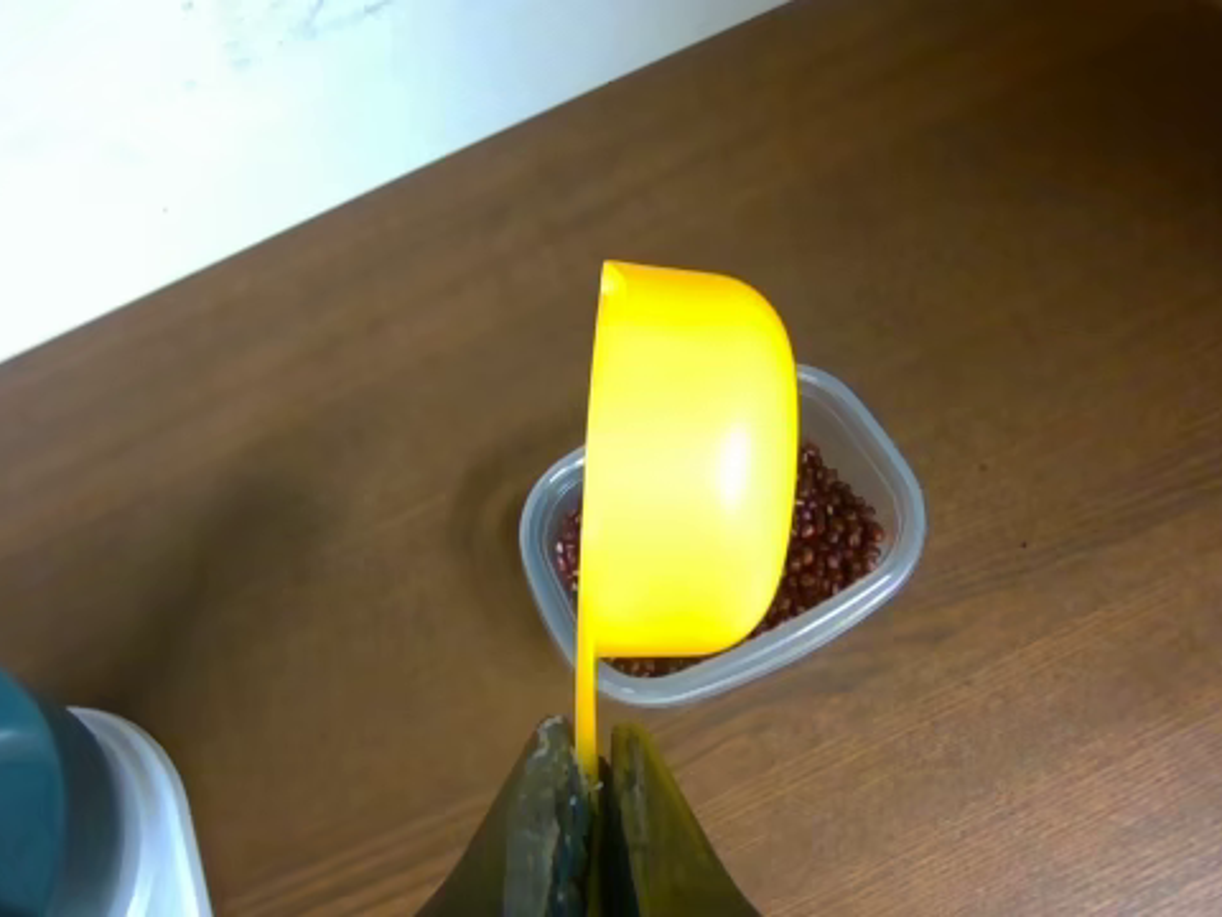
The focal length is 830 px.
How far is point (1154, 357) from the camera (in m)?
0.424
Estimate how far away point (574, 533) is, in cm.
37.2
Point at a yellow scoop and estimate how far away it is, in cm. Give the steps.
Location: (691, 419)
Edges: (585, 515), (788, 526)
Apparent size = √((788 − 585)² + (526 − 515)²) = 203 px
True size ≈ 2.6 cm
Distance from the camera = focal length × true size / apparent size = 830 × 2.6 / 203 = 10.6 cm
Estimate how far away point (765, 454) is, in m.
0.100
